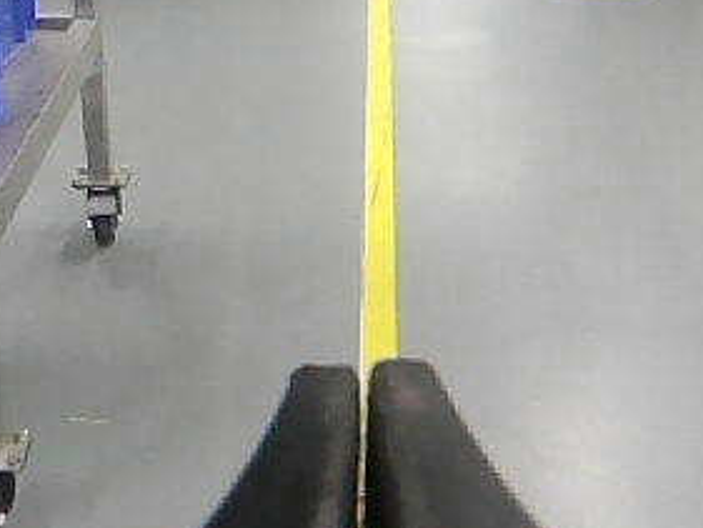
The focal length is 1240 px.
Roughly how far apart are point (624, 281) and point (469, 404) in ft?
1.460

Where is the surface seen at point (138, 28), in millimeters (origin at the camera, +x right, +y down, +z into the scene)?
(-543, -601, 3123)

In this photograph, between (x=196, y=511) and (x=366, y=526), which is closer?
(x=366, y=526)

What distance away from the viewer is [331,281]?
6.707ft

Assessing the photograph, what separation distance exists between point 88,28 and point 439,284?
70.1 centimetres

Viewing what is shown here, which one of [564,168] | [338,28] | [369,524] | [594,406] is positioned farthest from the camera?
[338,28]

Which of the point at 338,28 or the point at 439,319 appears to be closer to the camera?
the point at 439,319

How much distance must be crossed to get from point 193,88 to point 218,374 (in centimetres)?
112.6

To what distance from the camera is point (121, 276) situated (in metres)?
2.050

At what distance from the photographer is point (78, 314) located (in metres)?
1.950

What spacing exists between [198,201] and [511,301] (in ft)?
2.107

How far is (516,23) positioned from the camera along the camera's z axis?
10.551 ft

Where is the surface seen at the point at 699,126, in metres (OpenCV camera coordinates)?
(0.744, -0.294, 2.626)

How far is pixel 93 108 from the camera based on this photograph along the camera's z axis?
205.0 centimetres

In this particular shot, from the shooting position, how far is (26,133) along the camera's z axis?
1610mm

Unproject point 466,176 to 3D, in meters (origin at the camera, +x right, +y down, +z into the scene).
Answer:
(0.226, -0.171, 2.407)

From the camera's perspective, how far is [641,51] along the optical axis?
303.7 centimetres

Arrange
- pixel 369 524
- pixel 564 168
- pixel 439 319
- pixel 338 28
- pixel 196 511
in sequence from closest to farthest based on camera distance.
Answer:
pixel 369 524 → pixel 196 511 → pixel 439 319 → pixel 564 168 → pixel 338 28

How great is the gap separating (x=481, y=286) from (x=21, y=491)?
31.91 inches

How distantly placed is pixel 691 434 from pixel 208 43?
68.92 inches

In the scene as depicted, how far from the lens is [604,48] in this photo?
3.052 m

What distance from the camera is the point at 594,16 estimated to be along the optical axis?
3263mm

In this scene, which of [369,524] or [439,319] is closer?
[369,524]
